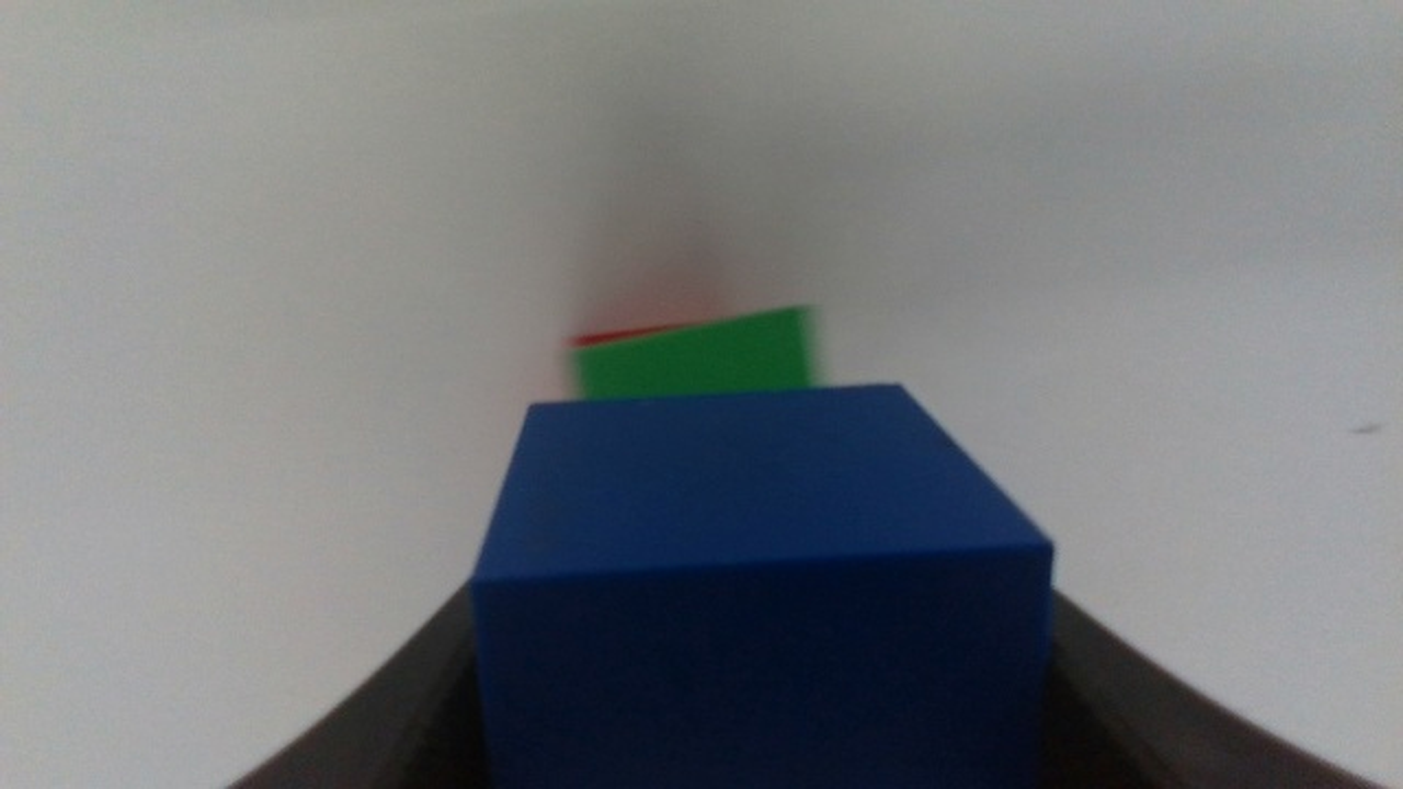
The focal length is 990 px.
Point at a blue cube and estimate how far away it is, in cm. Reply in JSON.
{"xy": [761, 577], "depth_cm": 9.3}
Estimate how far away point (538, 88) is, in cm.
28.6
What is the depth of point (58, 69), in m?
0.26
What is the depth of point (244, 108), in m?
0.27
